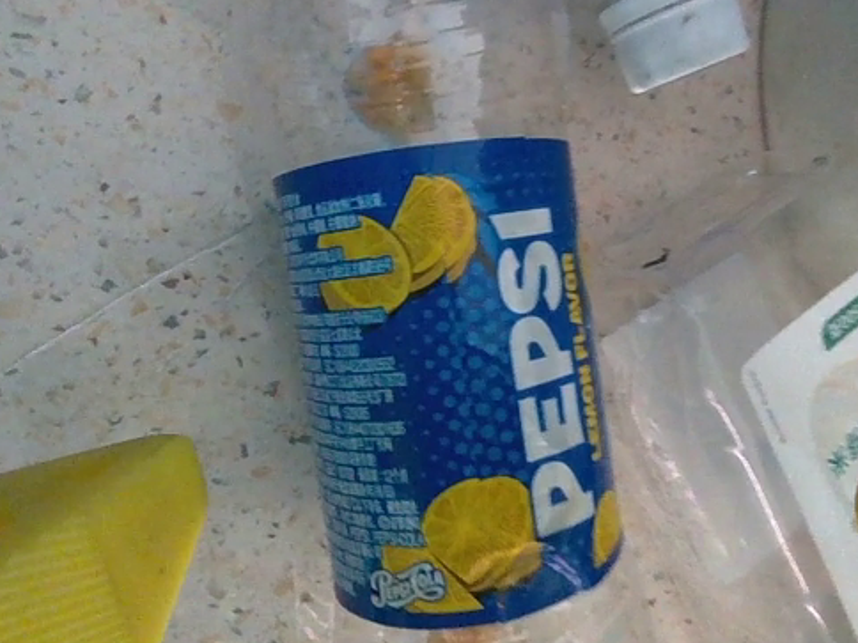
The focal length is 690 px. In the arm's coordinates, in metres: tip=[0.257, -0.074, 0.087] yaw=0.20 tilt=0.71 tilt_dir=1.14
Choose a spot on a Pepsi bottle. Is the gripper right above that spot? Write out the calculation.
Pepsi bottle: at (442, 383)
Spot straight below the gripper: (478, 446)
Gap right in the picture ~ -0.005 m
Gap up in the picture ~ 0.009 m
Picture right, in the arm's axes = (cos(yaw), sin(yaw)) = (cos(0.20), sin(0.20)) = (0.980, 0.199)
Picture up, in the arm's axes = (-sin(yaw), cos(yaw)) = (-0.199, 0.980)
Move = gap right * picture right + gap up * picture up = -0.005 * (0.980, 0.199) + 0.009 * (-0.199, 0.980) = (-0.007, 0.008) m
New position = tip + move = (0.257, -0.074) + (-0.007, 0.008) = (0.250, -0.066) m
Length of the move = sqrt((-0.007)**2 + 0.008**2) = 0.011 m
Lined up (within 0.02 m)? 0.011 < 0.02, so yes
